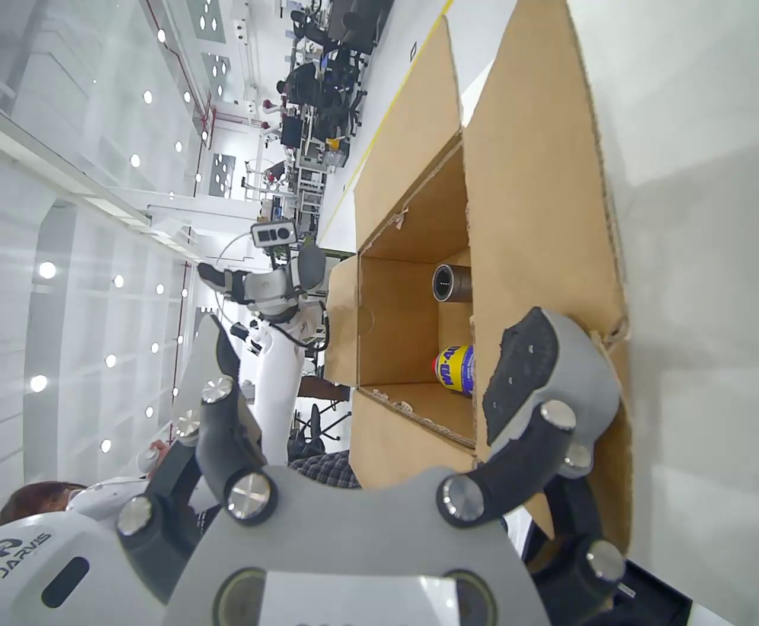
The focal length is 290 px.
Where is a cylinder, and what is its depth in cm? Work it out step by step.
Location: (450, 283)
Edges: (452, 264), (452, 302)
Apparent size = 302 - 264 = 38 px
True size ≈ 5.0 cm
Distance from the camera = focal length × true size / apparent size = 290 × 5.0 / 38 = 38.2 cm
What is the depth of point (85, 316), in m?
3.945
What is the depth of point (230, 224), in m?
5.159
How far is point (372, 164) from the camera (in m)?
0.424
